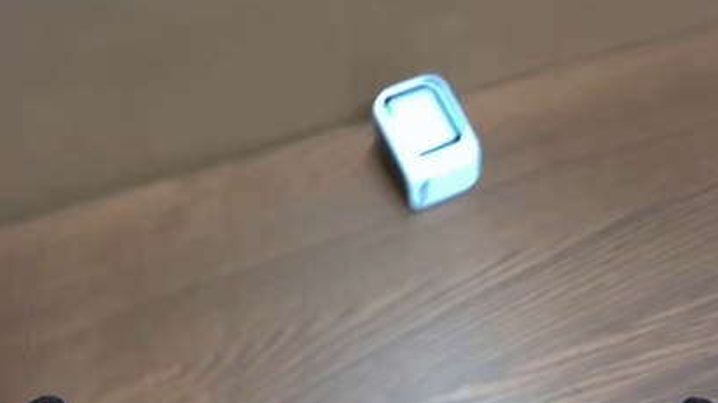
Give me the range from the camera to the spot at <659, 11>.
About 31.3 in.
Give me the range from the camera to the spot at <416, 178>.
About 24.6 in.
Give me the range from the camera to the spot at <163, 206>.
About 27.2 in.
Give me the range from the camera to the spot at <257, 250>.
About 25.3 in.
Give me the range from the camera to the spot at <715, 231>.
About 24.6 in.
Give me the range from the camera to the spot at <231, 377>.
About 21.7 in.
